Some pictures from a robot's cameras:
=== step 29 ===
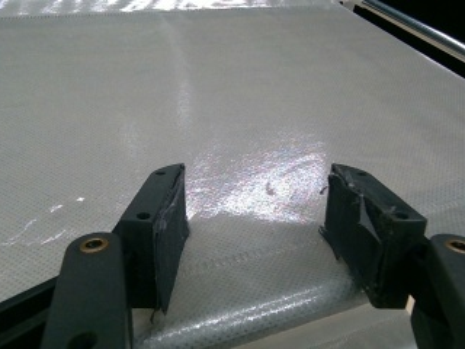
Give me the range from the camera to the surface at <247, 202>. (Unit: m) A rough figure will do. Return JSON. {"value_m": 0.17}
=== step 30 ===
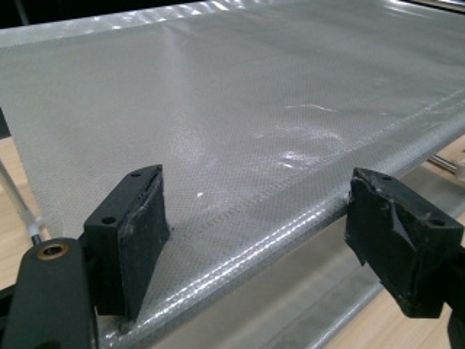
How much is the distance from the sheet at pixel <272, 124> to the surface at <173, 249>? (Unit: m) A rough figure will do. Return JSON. {"value_m": 0.12}
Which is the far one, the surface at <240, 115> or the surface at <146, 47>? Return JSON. {"value": "surface at <146, 47>"}
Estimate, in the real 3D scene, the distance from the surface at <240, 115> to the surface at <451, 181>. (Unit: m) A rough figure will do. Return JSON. {"value_m": 0.35}
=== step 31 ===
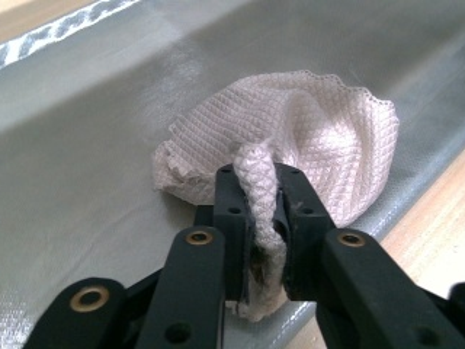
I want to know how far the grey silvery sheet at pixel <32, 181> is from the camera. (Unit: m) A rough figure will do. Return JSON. {"value_m": 0.16}
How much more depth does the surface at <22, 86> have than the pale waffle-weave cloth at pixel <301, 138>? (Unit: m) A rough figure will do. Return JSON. {"value_m": 0.08}
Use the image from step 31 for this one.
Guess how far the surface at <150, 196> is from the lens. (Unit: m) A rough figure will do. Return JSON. {"value_m": 0.15}
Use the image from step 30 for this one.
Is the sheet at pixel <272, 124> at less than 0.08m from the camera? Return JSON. {"value": false}
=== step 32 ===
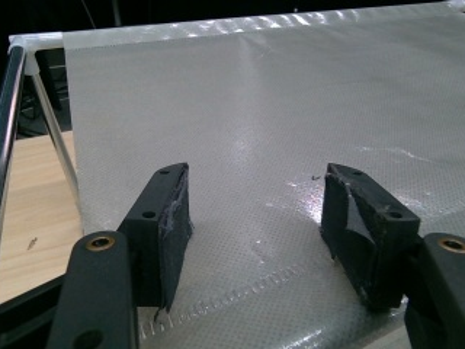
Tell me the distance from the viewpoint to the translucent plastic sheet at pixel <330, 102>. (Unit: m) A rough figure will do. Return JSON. {"value_m": 0.21}
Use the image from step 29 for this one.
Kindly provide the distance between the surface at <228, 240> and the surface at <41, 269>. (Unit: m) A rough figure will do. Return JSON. {"value_m": 0.07}
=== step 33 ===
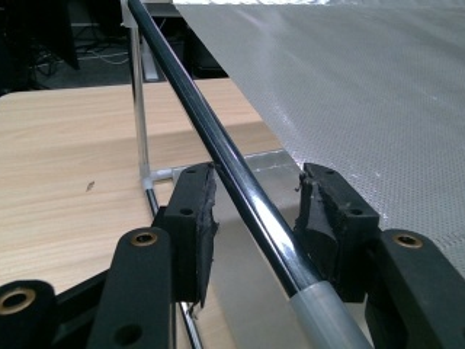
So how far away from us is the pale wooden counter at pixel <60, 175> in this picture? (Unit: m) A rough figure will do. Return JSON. {"value_m": 0.34}
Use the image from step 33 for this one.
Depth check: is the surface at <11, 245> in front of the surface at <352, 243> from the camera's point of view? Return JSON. {"value": false}
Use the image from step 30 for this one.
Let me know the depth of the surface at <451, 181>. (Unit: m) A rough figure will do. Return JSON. {"value_m": 0.41}
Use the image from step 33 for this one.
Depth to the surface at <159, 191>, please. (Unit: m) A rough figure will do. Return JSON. {"value_m": 0.34}
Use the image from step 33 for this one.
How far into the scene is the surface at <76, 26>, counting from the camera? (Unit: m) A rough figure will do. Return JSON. {"value_m": 2.09}
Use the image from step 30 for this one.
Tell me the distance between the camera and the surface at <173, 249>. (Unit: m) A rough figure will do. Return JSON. {"value_m": 0.10}
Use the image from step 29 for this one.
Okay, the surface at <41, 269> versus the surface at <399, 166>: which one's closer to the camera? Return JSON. {"value": "surface at <41, 269>"}
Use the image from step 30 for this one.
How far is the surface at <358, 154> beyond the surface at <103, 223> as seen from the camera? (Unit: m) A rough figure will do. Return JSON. {"value_m": 0.08}
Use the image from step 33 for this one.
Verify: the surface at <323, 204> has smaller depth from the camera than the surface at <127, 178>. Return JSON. {"value": true}
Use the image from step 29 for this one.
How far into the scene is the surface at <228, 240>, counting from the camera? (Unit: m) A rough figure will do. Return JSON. {"value_m": 0.14}
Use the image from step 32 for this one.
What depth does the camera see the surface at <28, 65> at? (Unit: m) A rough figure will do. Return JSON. {"value_m": 0.23}
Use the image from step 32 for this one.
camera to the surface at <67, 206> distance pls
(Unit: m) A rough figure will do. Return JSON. {"value_m": 0.36}
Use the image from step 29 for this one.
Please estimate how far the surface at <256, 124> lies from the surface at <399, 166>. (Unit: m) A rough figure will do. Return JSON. {"value_m": 0.10}
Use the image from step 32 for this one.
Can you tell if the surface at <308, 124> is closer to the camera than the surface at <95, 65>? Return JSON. {"value": true}
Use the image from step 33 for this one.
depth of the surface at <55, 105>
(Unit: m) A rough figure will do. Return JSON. {"value_m": 0.44}
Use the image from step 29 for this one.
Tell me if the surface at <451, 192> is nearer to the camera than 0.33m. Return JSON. {"value": true}
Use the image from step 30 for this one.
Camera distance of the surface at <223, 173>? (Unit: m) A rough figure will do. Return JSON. {"value_m": 0.15}
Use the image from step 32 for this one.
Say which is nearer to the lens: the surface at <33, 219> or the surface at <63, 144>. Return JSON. {"value": "surface at <63, 144>"}
